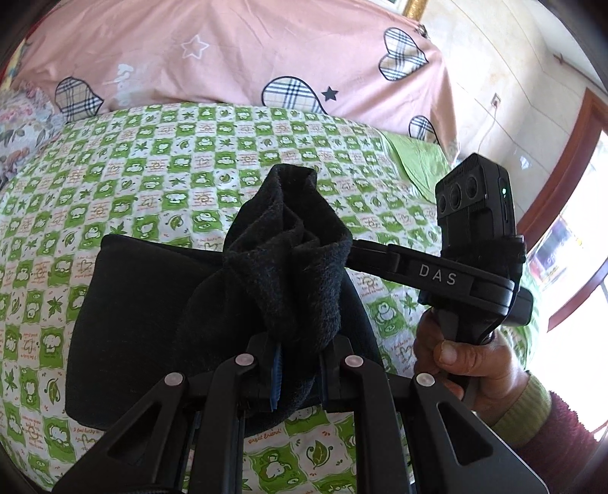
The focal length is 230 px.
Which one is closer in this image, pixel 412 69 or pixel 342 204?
pixel 342 204

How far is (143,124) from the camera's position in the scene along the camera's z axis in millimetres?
341

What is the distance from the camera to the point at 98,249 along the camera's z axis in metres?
0.204

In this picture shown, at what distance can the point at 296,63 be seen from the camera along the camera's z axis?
427 mm

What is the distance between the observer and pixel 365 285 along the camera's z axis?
0.836ft

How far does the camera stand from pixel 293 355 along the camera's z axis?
3.81 inches

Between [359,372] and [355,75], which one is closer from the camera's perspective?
[359,372]

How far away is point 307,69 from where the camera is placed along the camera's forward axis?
0.449 metres

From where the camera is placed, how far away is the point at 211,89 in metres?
0.402

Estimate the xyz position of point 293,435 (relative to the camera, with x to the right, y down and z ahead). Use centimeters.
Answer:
(-0.4, 15.4, 15.6)

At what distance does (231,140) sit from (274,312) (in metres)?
0.411

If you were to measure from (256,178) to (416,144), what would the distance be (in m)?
0.562

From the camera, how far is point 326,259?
0.294ft

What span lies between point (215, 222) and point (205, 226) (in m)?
0.015

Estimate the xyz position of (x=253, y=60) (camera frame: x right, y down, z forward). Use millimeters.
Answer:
(-103, -438, 386)

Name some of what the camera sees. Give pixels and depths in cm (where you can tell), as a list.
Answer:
- window (570,247)
- green-checked bedspread (170,171): 32.1 cm
- dark pants (151,323)

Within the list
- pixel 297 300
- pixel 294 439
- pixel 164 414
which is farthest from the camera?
pixel 294 439

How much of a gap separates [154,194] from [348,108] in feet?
1.799
